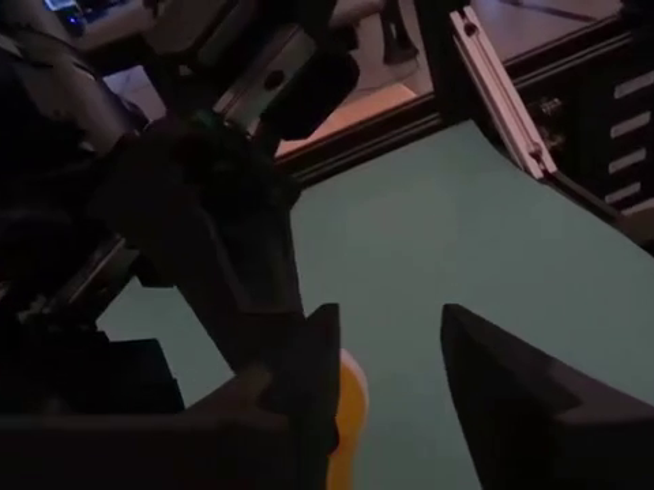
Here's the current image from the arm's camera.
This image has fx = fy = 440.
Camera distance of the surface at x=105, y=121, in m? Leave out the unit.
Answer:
0.122
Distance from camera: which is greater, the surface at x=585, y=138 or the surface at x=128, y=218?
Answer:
surface at x=585, y=138
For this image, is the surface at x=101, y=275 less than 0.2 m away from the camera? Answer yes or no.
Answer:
yes
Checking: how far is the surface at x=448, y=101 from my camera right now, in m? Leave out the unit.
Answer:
0.403
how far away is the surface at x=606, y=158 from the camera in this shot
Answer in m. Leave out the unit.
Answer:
0.457
